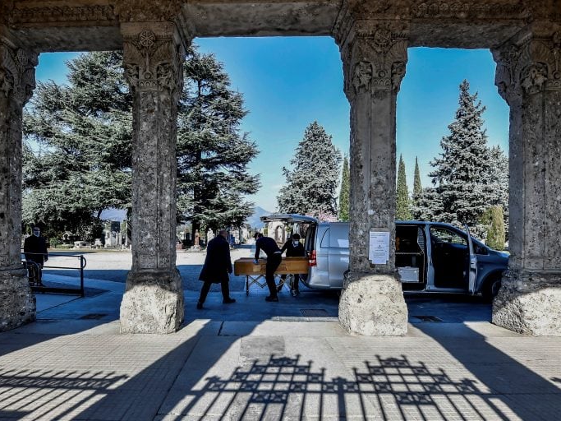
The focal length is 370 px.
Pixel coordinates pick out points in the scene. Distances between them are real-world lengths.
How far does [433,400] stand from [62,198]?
1198 inches

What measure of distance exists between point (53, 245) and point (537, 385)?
3786 cm

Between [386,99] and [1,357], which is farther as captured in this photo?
[386,99]

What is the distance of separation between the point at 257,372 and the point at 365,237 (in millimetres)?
2799

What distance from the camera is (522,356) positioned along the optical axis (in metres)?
4.99

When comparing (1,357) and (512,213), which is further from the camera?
(512,213)

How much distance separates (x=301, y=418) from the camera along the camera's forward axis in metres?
3.35

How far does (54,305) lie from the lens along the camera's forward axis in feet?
27.4

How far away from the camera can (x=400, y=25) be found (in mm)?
6128

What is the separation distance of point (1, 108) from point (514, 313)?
9.26 m

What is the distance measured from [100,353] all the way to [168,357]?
95cm

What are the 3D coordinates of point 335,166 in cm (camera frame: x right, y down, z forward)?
(570, -454, 3858)

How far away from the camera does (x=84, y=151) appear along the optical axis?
28.6 meters

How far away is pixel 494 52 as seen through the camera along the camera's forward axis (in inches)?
275

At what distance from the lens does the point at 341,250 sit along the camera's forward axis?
948 centimetres

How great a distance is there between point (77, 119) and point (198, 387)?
28756 millimetres

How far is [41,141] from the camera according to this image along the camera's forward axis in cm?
3043

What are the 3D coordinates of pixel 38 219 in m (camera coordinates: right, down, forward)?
(-18.56, 0.66, 28.95)

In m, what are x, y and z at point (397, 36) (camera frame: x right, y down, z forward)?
(1.94, -2.86, 6.14)

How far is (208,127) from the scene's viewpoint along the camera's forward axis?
1119 inches

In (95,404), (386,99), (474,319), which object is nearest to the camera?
(95,404)

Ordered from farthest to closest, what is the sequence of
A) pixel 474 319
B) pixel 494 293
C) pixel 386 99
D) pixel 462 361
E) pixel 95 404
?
pixel 494 293
pixel 474 319
pixel 386 99
pixel 462 361
pixel 95 404

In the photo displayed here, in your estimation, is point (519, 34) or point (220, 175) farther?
point (220, 175)
